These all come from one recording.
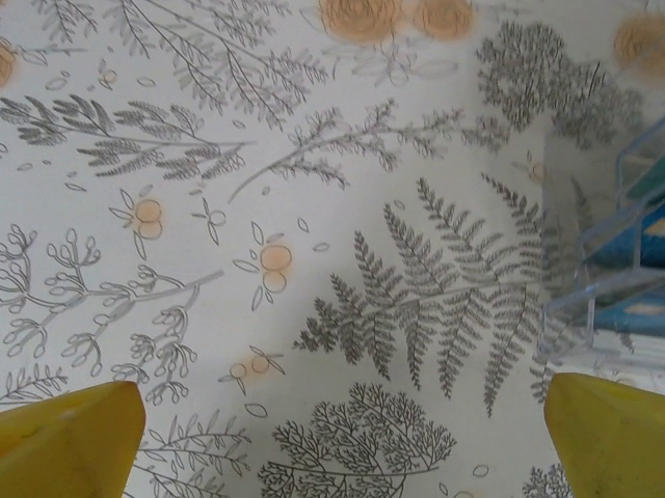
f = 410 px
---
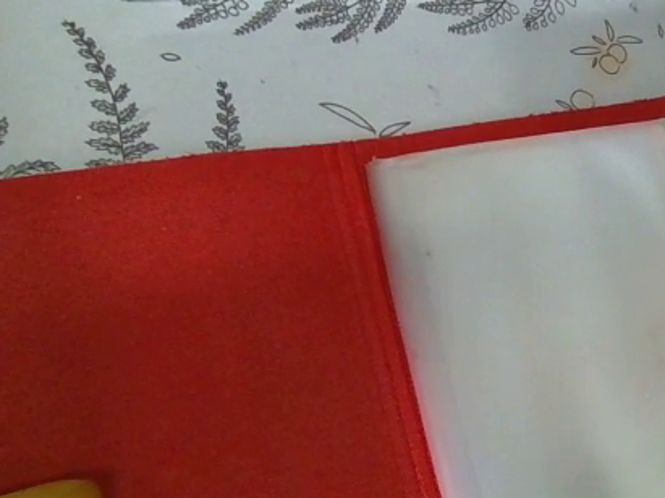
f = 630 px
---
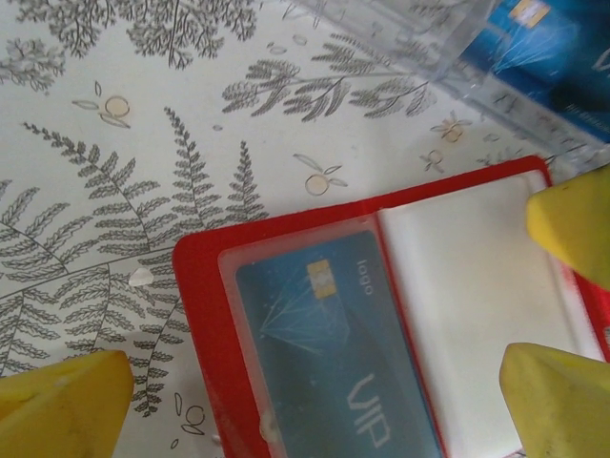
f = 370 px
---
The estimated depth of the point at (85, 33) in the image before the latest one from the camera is 0.122 meters.
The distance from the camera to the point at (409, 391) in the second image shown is 0.114 meters.
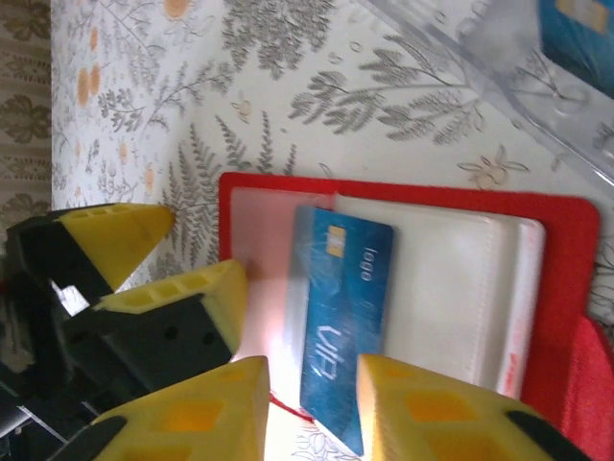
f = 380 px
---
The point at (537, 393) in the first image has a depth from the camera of 0.165 meters.
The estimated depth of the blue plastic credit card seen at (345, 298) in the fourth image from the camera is 0.144 meters.
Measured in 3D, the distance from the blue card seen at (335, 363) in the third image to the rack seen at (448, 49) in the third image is 0.139 meters.
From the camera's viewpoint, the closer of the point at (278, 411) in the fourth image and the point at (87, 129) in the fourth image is the point at (278, 411) in the fourth image.
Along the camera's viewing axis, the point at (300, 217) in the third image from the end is 0.119 meters out.
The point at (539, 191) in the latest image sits 0.102 meters from the camera.
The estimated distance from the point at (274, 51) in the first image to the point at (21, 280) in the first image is 0.148 meters.
